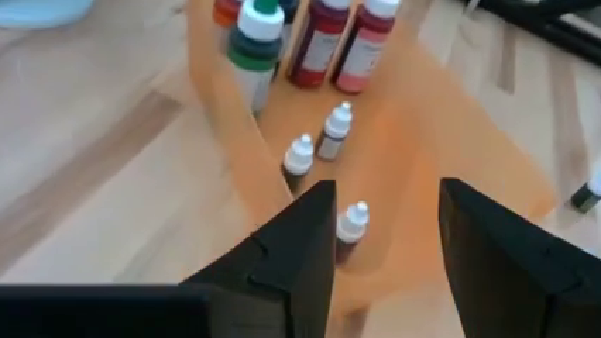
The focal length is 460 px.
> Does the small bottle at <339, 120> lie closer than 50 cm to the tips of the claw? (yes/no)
yes
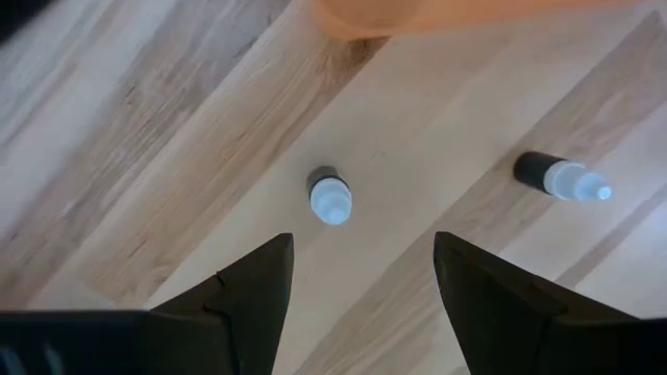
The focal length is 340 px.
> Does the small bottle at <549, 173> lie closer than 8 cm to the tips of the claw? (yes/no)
no
